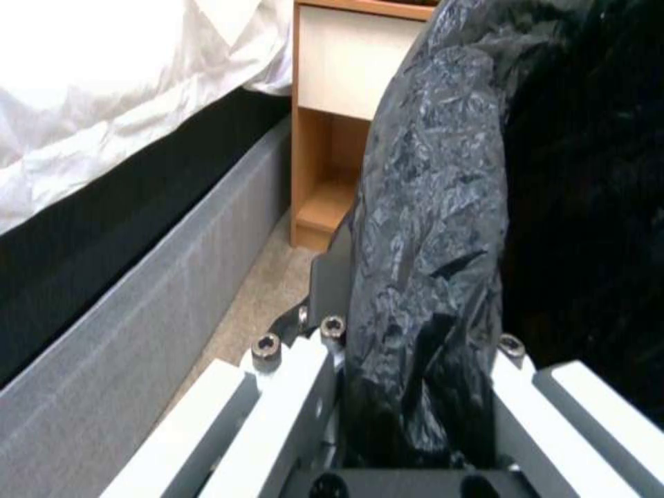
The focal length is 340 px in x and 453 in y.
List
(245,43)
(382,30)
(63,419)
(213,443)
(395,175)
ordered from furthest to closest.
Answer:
(382,30) > (245,43) > (63,419) > (395,175) > (213,443)

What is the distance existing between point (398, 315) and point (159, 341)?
1.636 feet

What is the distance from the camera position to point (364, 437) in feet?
0.277

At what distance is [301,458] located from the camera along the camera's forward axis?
0.078m

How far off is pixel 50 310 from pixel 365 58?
0.570 meters

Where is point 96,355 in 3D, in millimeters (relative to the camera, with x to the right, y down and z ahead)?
(-269, 93, 390)

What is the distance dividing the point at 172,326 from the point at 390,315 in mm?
512

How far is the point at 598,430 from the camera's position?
7.1 centimetres

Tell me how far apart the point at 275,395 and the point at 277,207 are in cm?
82.7

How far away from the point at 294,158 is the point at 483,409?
728 mm

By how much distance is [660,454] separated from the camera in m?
0.065

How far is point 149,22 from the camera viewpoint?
1.157ft

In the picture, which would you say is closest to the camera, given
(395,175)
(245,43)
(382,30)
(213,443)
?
(213,443)

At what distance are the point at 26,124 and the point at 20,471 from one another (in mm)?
251

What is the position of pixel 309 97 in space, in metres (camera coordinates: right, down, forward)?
(-0.042, -0.236, 0.712)

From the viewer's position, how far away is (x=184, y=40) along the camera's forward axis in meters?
0.407

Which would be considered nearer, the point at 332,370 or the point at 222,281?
the point at 332,370

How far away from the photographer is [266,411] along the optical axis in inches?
2.98

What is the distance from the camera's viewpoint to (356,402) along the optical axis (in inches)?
3.34

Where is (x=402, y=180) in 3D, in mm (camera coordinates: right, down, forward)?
(21, -15, 99)

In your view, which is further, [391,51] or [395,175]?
[391,51]

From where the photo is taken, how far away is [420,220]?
0.304 ft

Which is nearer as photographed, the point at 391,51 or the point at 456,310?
the point at 456,310
